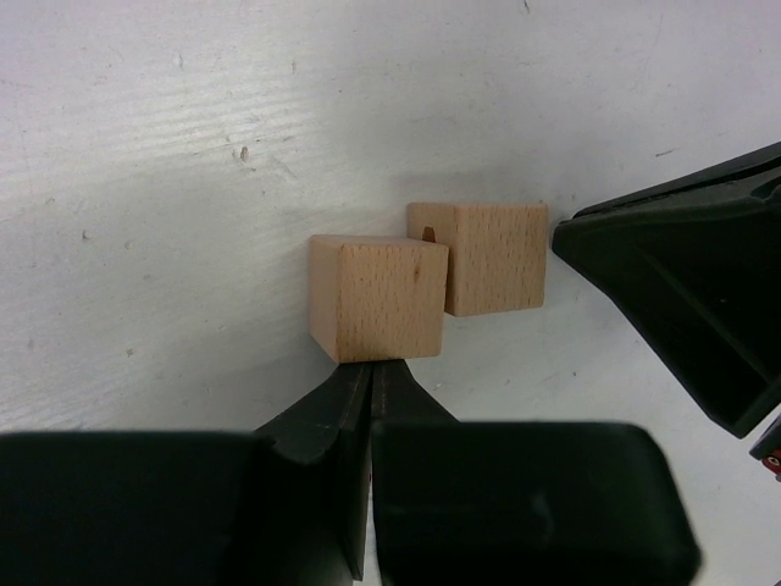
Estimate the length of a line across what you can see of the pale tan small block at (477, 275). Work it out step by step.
Actual size ≈ 3.0 cm
Opposite edges: (477, 204), (477, 314)
Apparent size = 314 - 204 = 110 px
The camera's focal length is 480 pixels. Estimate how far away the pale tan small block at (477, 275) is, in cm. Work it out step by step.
Depth = focal length · actual size / apparent size = 480 · 3.0 / 110 = 13.1 cm
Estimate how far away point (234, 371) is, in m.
0.14
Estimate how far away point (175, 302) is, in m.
0.13
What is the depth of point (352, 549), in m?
0.07
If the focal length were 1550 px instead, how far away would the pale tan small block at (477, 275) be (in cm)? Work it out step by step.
Depth = focal length · actual size / apparent size = 1550 · 3.0 / 110 = 42.3 cm
